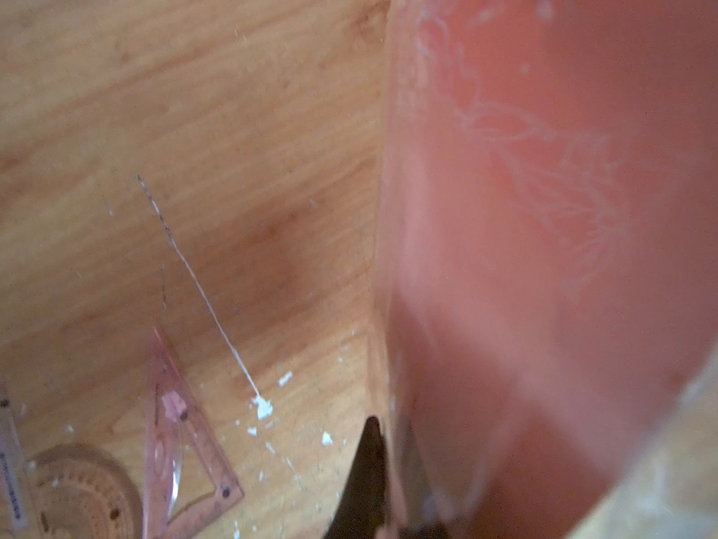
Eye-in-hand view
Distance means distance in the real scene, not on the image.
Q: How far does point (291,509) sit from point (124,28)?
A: 34.3 cm.
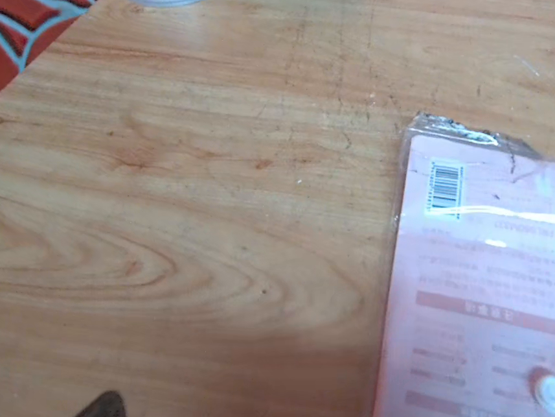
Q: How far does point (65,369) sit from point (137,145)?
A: 11.4 cm.
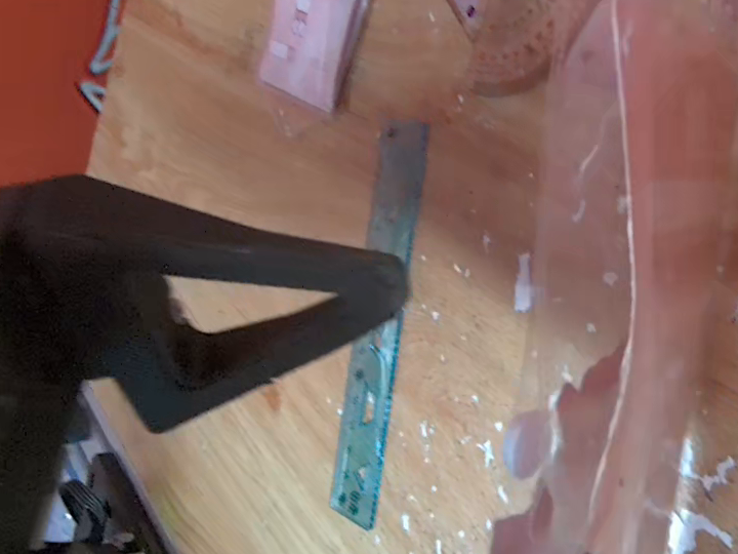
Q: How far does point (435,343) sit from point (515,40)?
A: 11.4 cm.
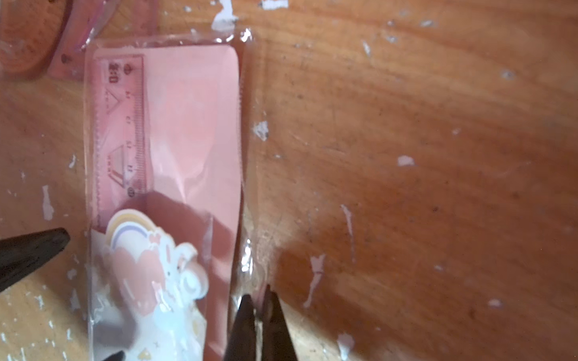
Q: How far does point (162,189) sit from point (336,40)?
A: 9.0 cm.
